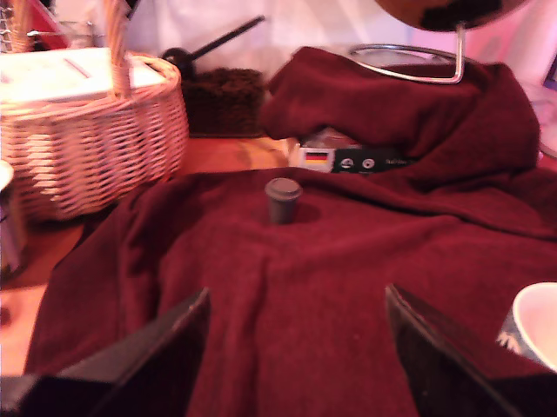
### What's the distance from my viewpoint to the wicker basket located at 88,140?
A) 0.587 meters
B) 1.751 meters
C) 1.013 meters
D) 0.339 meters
D

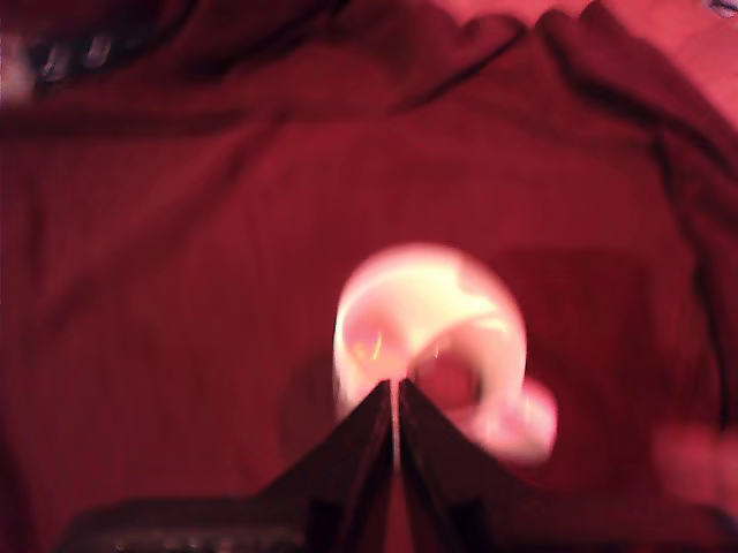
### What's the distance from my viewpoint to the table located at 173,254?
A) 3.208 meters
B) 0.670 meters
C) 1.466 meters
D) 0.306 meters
D

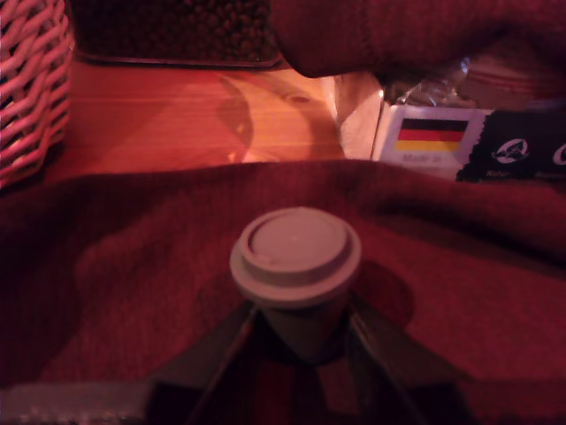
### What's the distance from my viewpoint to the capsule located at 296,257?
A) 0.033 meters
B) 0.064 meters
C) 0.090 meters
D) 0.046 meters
C

